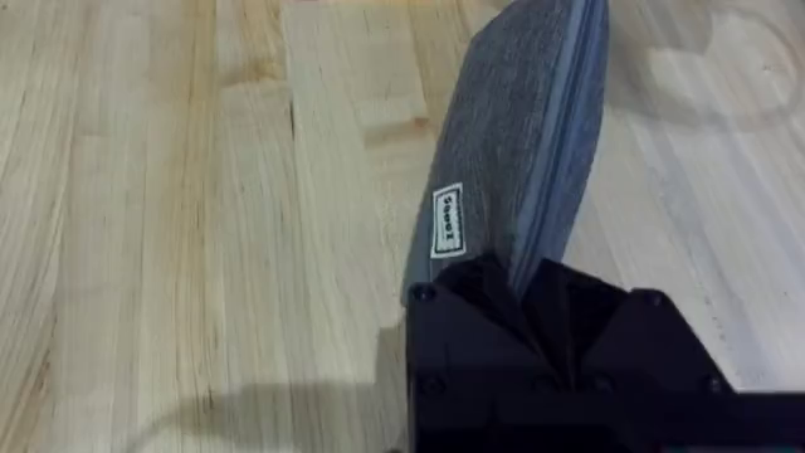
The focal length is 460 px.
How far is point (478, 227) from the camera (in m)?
0.208
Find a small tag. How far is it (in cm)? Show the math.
Pixel: (448, 208)
Opposite edges: (449, 186), (449, 257)
Apparent size = 257 − 186 = 71 px
Physical size ≈ 3.5 cm
Depth = focal length × physical size ÷ apparent size = 460 × 3.5 ÷ 71 = 22.7 cm
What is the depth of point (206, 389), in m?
0.237
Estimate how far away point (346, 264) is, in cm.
26.6
